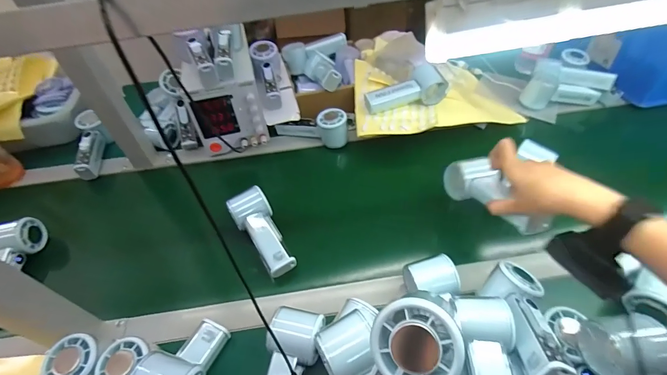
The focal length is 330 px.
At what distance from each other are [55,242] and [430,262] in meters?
0.64

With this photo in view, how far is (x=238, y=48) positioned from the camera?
0.64 metres

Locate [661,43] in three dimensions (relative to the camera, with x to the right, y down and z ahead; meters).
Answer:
(0.666, -0.293, 0.671)

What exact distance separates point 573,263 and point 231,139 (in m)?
0.57

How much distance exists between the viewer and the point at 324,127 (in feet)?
2.08

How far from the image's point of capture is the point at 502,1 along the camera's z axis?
0.19m

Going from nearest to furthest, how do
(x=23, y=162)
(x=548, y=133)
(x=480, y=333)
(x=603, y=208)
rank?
(x=603, y=208) → (x=480, y=333) → (x=23, y=162) → (x=548, y=133)

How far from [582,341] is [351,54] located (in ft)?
2.27

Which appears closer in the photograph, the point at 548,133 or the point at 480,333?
the point at 480,333

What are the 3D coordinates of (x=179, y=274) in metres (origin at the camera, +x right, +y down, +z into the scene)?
(-0.465, 0.263, 0.997)

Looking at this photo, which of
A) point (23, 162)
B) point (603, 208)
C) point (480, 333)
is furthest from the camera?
point (23, 162)

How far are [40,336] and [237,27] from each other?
0.58 m

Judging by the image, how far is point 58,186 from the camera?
795mm

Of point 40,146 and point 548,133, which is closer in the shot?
point 40,146

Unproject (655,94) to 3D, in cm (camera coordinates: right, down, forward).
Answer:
(66.5, -19.1, 68.3)

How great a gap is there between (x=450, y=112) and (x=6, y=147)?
2.824 ft

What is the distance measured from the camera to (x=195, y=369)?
13.51 inches

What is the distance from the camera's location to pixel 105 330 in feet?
1.50

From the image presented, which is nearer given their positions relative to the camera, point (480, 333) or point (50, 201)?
point (480, 333)

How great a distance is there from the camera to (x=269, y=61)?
69.5 cm

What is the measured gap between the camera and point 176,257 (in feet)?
3.30

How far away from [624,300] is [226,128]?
0.67 meters

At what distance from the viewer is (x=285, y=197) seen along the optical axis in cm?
74.1
